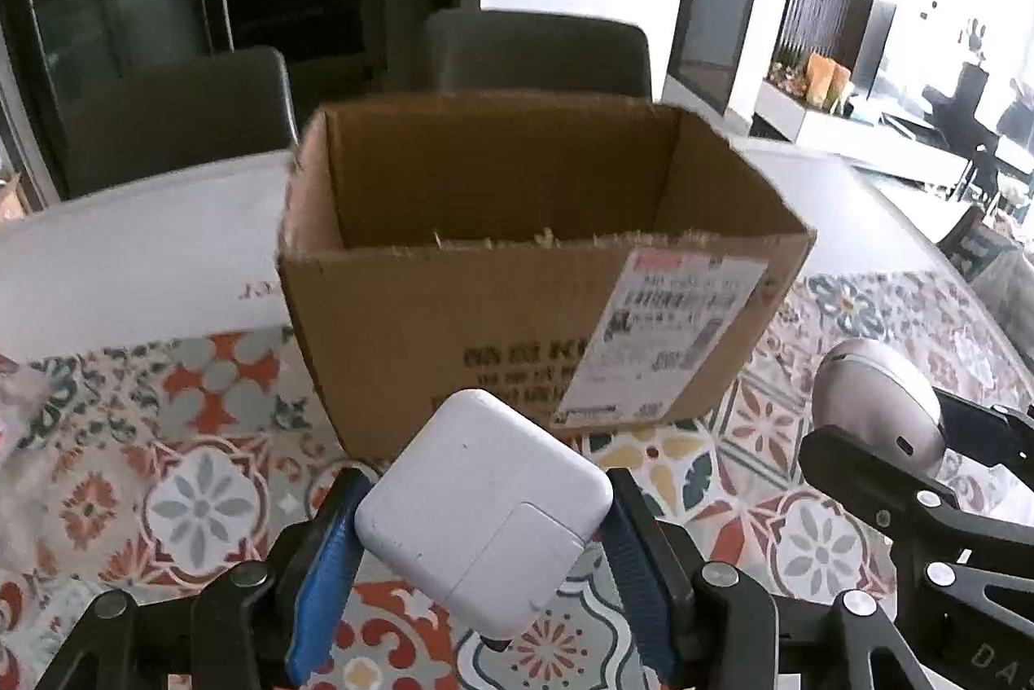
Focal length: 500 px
the white cube charger seen at (486, 510), width
I need it in inches. Tell me briefly.
Maybe 1.7 inches.
i need the depth for the floral cloth seen at (183, 454)
I need it in inches. Answer in a sentence.
The floral cloth seen at (183, 454) sits about 10.8 inches away.
How far away does the brown cardboard box seen at (445, 289) sit from the point where this was shot? I need it in inches. Tell me briefly.
About 7.3 inches from the camera.
